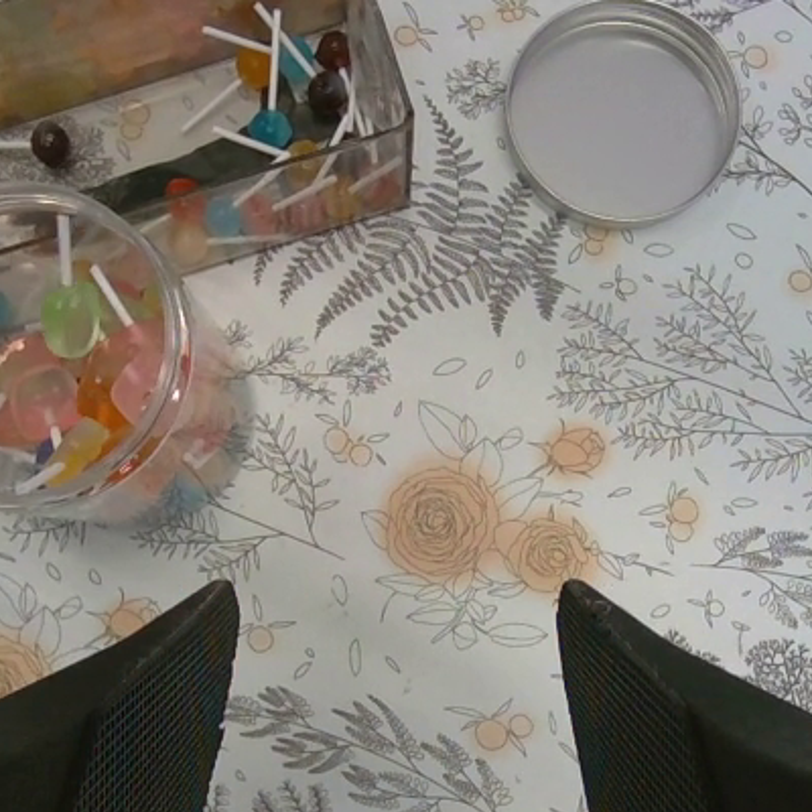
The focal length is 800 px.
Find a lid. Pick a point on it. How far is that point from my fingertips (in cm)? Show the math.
Where the fingertips would meet: at (395, 598), depth ≈ 14.9 cm
Lid: at (626, 92), depth ≈ 30.2 cm
Ahead = object depth - fingertip depth = 30.2 - 14.9 = 15.3 cm
Right of the fingertips ≈ 8.7 cm
Down from the fingertips ≈ -17.3 cm
Distance = sqrt(ahead^2 + right^2 + down^2) = sqrt(15.3^2 + 8.7^2 + (-17.3)^2) = 24.7 cm
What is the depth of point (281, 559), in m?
0.290
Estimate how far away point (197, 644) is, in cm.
12.0
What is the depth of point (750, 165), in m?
0.300
